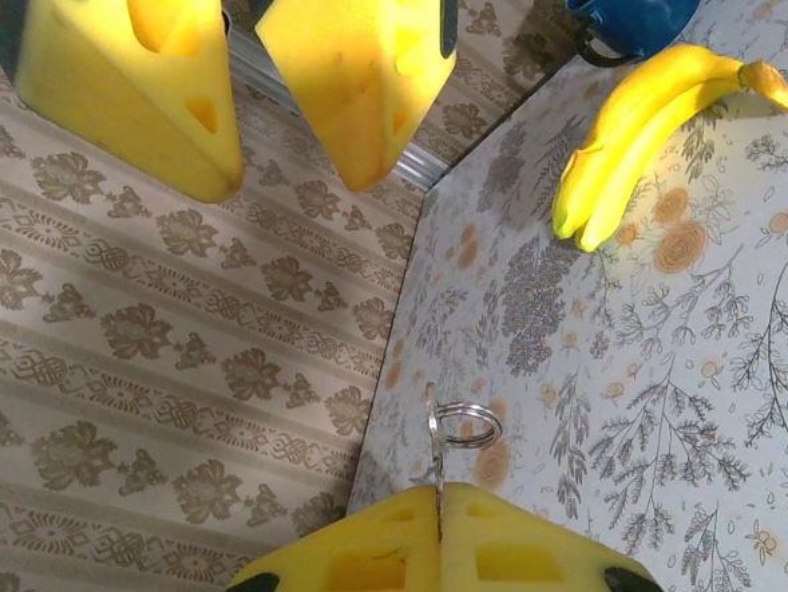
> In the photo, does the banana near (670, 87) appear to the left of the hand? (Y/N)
N
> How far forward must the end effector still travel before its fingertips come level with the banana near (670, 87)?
32.6 centimeters
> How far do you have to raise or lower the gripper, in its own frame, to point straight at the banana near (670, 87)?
up by 6.2 centimeters
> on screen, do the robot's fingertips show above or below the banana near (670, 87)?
below
